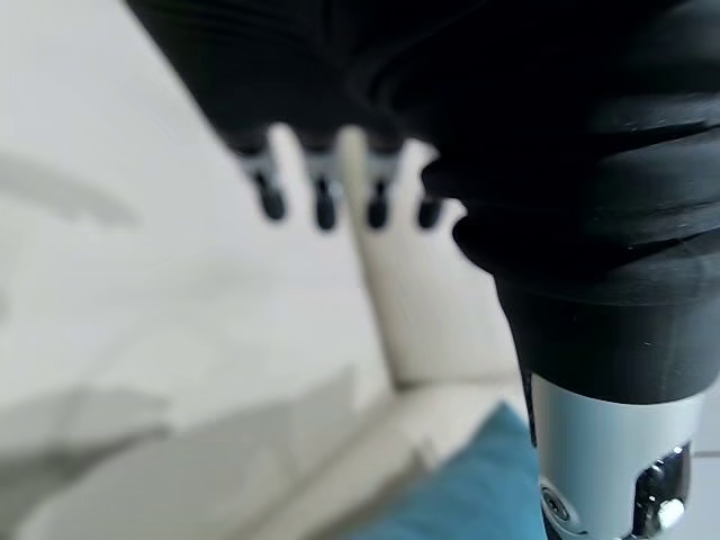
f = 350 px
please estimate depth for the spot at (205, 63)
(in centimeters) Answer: The spot at (205, 63) sits about 7.4 centimeters away.
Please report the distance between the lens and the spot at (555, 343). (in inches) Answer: About 3.3 inches.
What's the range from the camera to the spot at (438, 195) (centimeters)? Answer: I'd estimate 7.9 centimeters.
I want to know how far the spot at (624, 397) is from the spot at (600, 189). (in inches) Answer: It's about 2.1 inches.
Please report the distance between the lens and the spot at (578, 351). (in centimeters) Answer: Its depth is about 8.1 centimeters.
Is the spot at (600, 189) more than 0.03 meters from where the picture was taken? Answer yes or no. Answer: yes
